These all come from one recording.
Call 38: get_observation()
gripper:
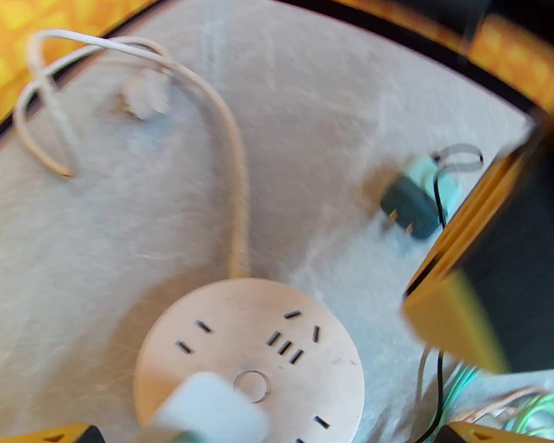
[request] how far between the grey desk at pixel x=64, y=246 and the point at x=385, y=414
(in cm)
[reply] 20.7
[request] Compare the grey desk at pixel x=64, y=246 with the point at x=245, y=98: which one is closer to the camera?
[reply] grey desk at pixel x=64, y=246
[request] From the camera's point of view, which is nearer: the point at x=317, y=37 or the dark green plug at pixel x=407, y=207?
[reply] dark green plug at pixel x=407, y=207
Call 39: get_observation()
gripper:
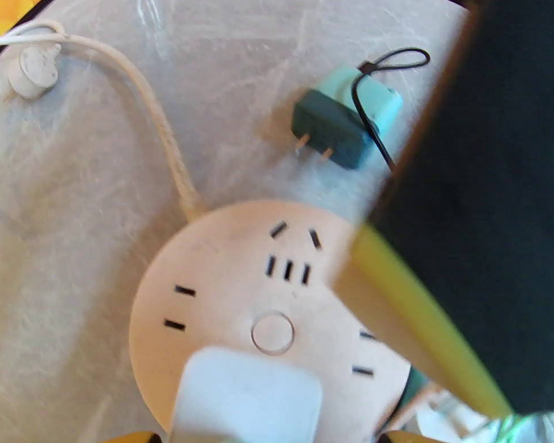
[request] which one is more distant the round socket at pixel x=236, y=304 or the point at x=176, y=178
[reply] point at x=176, y=178
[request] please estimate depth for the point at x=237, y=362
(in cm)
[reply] 7.9
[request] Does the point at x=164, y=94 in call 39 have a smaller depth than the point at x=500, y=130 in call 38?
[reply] yes
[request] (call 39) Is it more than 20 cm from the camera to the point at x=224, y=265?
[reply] no
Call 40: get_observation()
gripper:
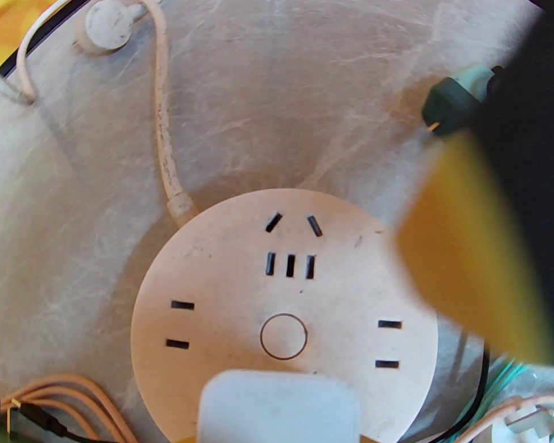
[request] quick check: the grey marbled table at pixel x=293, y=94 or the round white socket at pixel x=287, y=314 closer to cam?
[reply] round white socket
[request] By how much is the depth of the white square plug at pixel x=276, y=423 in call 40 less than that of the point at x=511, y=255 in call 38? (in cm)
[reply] 2.2
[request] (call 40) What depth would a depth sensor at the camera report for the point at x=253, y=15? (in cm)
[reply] 21.4
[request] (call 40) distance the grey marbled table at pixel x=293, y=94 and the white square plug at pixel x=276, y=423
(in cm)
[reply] 16.2
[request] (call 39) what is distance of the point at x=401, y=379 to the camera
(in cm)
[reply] 12.4
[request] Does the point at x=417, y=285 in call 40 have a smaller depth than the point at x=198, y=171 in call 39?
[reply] yes
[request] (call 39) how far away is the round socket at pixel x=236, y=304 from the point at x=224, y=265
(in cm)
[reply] 1.5
